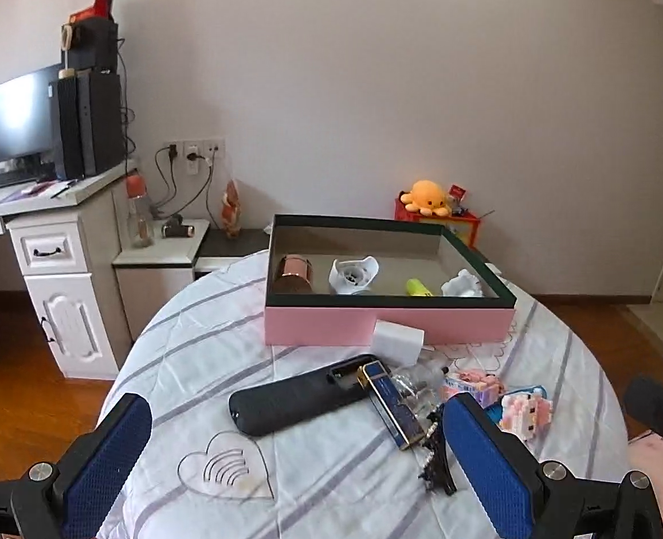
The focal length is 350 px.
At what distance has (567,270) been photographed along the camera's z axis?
1869 mm

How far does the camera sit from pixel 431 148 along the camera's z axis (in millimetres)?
1430

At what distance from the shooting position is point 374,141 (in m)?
1.384

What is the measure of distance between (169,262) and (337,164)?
0.762m

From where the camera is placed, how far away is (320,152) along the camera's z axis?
4.505ft

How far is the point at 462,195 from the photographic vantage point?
1.505 meters

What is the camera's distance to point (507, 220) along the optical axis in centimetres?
164.5

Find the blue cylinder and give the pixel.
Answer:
(495, 410)

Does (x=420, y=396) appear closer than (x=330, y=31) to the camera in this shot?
Yes

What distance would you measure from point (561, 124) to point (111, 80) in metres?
2.027

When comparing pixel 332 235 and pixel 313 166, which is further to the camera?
pixel 313 166

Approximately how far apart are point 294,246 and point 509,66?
148.6 cm

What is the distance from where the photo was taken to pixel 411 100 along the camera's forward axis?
4.348ft

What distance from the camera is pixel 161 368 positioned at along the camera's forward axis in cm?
28.7

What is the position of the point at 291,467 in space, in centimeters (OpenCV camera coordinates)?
(-2.6, 13.9, 22.0)

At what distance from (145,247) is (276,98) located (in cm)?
74.9

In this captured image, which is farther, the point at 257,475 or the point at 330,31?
the point at 330,31

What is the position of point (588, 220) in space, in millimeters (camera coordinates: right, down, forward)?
(1579, -324, 1724)
